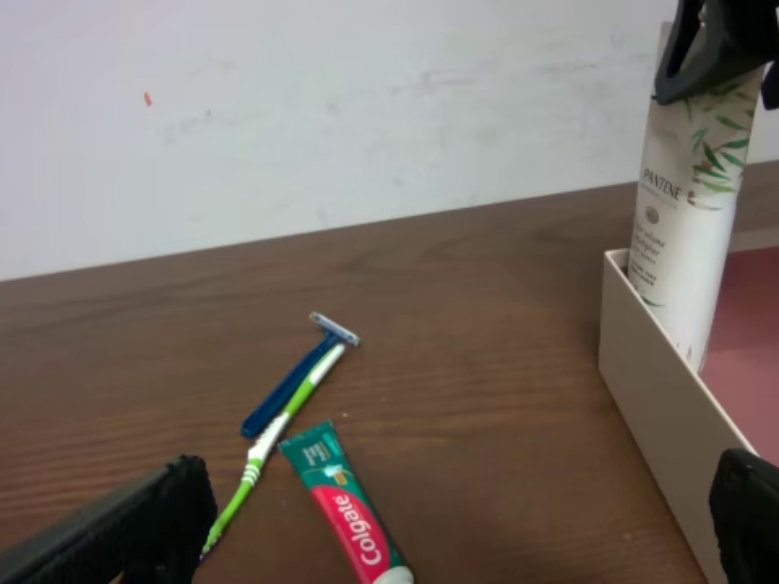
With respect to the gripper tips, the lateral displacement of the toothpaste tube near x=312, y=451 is 8.1 cm left.
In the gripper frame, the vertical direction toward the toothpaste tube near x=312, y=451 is down.
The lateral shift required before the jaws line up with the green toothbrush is 11.4 cm left.
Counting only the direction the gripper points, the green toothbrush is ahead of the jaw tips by 17.1 cm.
